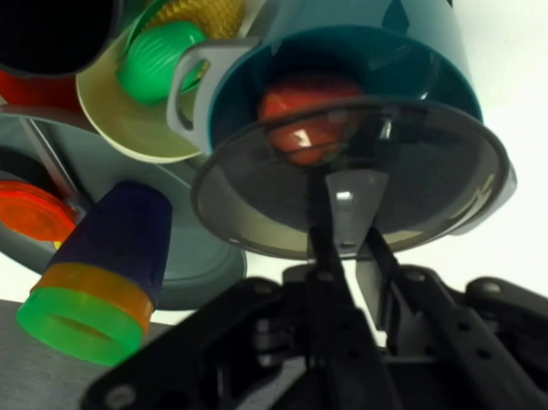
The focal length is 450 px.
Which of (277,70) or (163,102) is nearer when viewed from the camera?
(277,70)

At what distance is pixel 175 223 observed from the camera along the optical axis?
0.361 metres

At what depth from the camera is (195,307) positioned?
412 mm

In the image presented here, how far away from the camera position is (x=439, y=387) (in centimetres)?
9.0

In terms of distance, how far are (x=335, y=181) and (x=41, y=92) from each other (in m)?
0.225

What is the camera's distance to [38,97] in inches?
11.28

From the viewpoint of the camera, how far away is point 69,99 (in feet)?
0.925

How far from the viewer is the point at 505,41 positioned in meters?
0.227

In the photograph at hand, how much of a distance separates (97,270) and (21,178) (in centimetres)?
10.9

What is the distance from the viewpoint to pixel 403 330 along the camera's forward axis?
0.122m

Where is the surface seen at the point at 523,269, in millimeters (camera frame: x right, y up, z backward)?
(190, -49, -351)

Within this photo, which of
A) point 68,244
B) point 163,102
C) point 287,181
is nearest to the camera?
point 287,181

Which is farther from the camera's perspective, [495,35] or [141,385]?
[495,35]

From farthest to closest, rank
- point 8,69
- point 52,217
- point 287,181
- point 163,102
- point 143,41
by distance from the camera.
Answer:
point 52,217 → point 163,102 → point 143,41 → point 8,69 → point 287,181

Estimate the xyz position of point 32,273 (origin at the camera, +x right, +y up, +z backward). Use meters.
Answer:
(-0.274, -0.078, -0.502)

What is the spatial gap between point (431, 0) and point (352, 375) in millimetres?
170

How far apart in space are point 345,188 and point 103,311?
0.594 ft

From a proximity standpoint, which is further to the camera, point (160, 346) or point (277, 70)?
point (277, 70)

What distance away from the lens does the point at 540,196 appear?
0.970 feet

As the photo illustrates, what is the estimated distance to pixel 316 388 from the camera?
0.088 meters

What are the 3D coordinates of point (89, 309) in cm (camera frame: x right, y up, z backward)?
(-10.9, -6.2, -26.2)

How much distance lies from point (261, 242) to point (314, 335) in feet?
0.320

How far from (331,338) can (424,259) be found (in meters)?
0.289
